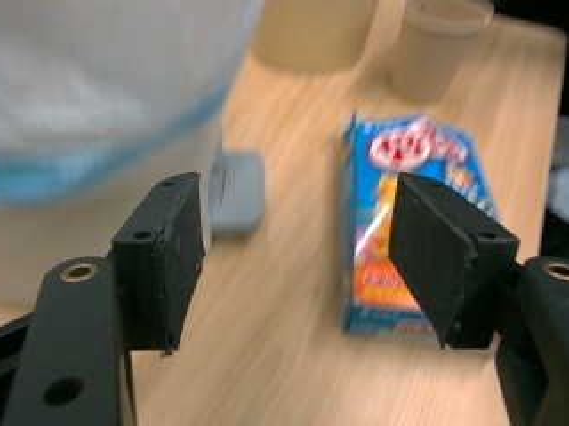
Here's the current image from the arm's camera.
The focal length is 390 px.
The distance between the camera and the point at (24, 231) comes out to 16 cm.
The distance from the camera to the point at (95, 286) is 6 cm.
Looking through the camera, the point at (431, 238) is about 9 cm away.
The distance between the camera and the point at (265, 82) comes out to 40 cm.
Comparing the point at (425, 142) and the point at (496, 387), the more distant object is the point at (425, 142).
